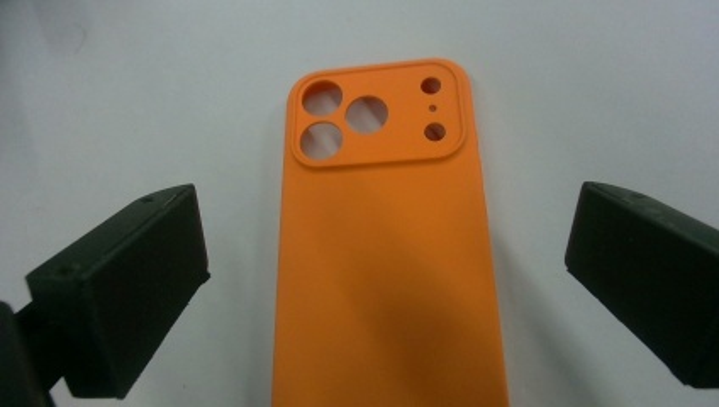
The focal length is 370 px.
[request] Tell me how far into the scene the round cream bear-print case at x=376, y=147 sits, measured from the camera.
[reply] I can't see the round cream bear-print case here.
